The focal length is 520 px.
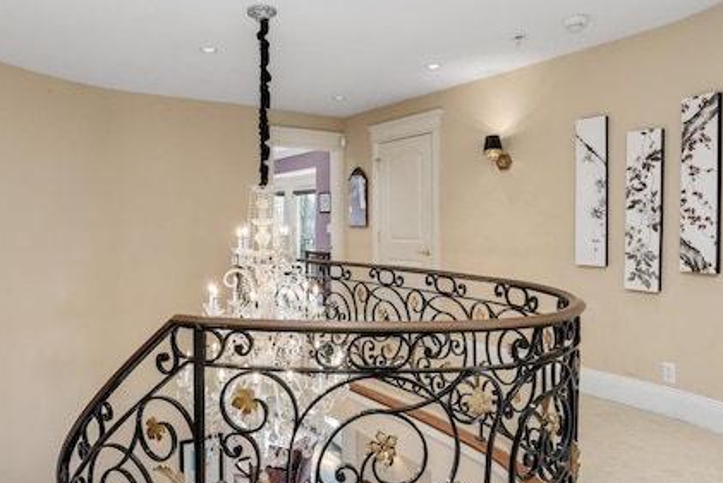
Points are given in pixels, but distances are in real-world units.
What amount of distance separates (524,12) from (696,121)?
126cm

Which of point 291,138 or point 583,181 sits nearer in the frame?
point 583,181

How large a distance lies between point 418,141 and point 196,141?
2.32m

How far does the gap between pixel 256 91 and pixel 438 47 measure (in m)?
1.98

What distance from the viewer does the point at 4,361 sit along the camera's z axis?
3.87m

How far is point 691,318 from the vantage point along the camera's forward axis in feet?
11.9

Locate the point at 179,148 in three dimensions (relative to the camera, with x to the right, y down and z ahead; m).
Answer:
(-1.91, -0.97, 5.28)

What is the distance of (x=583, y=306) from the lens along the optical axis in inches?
89.6

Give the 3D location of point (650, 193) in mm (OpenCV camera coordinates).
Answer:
(1901, -323, 3796)

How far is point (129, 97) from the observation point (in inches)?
194

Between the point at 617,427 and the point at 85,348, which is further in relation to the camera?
the point at 85,348

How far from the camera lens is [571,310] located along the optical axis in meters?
2.17

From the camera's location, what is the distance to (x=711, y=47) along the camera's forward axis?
351cm

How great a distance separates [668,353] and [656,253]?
2.16ft

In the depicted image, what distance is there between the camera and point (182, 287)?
5.30 metres

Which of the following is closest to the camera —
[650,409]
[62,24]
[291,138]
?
[62,24]

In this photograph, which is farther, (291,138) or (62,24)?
(291,138)

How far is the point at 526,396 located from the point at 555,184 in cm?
165

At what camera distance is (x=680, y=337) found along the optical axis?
3696mm

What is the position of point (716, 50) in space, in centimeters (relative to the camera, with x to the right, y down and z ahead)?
(212, -116, 348)

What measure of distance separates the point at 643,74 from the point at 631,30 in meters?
0.31

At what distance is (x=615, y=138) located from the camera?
13.1 feet

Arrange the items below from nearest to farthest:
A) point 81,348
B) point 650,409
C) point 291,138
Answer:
point 650,409
point 81,348
point 291,138
